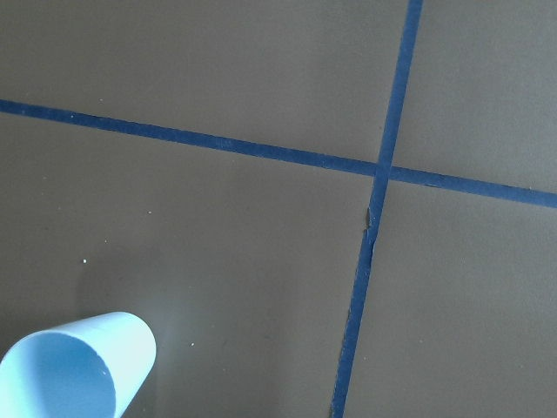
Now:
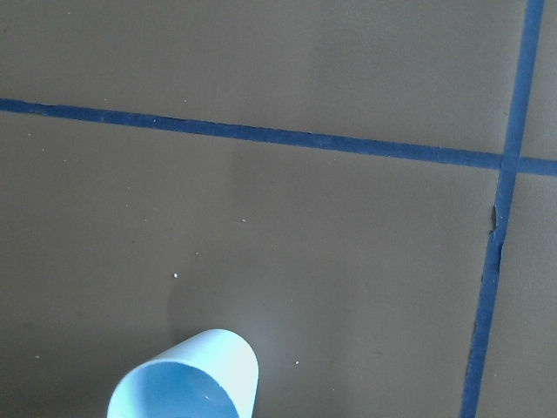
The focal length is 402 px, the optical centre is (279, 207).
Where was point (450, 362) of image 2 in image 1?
[327, 346]
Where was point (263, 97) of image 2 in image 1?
[172, 101]
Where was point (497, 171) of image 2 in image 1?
[372, 177]
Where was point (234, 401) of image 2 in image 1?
[111, 368]
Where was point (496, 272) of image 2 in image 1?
[368, 266]
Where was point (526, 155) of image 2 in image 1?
[396, 165]
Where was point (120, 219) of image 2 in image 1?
[35, 207]
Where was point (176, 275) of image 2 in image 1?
[85, 261]
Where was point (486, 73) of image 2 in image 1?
[366, 92]
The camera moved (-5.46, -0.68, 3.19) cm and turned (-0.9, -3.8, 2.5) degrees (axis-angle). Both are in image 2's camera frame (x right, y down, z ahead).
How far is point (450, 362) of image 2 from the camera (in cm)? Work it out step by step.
Match in image 1: (327, 346)
Lens distortion: small
Corrected for the turn = (327, 346) rotated by (0.9, 3.8, -2.5) degrees = (360, 338)
Shift in x = 360 - 450 = -90 px
Pixels from centre = 360 - 279 = 81 px
Depth = (focal length * move right - pixels from centre * move ahead) / shift = (402 * (-5.46) - 81 * 3.19) / (-90) = (-2194.92 - 258.39) / (-90) = -2453.31 / (-90) = 27.3 cm
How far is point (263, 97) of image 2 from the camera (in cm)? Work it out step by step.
Match in image 1: (172, 101)
Lens distortion: small
Corrected for the turn = (172, 101) rotated by (0.9, 3.8, -2.5) degrees = (195, 100)
Shift in x = 195 - 263 = -68 px
Pixels from centre = 195 - 279 = -84 px
Depth = (focal length * move right - pixels from centre * move ahead) / shift = (402 * (-5.46) - (-84) * 3.19) / (-68) = (-2194.92 - (-267.96)) / (-68) = -1926.96 / (-68) = 28.3 cm
